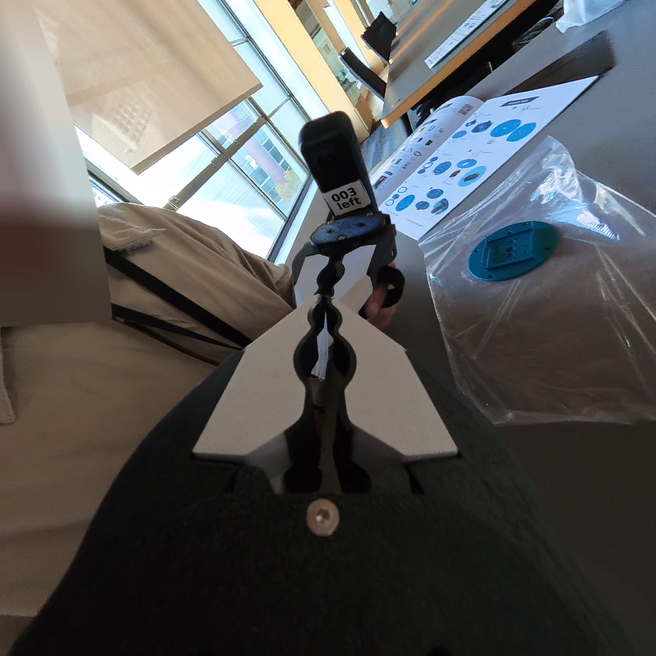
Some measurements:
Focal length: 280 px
Operator: The spot at pixel x=163, y=199 nearer to the lens than the spot at pixel x=477, y=188? True or false?
Robot: False
Operator: For this image, determine the depth of the spot at pixel x=113, y=601.
Robot: 0.041 metres
Operator: Say the depth of the spot at pixel x=56, y=4.
Robot: 1.605 metres
Operator: Guess how far the spot at pixel x=628, y=312 is from the lens.
Robot: 0.190 metres
Operator: What's the depth to the spot at pixel x=192, y=38?
Robot: 2.457 metres
Operator: depth of the spot at pixel x=650, y=424
Robot: 0.154 metres
Operator: Next, the distance between the spot at pixel x=192, y=38 and the spot at pixel x=56, y=4.
Robot: 1.162 metres
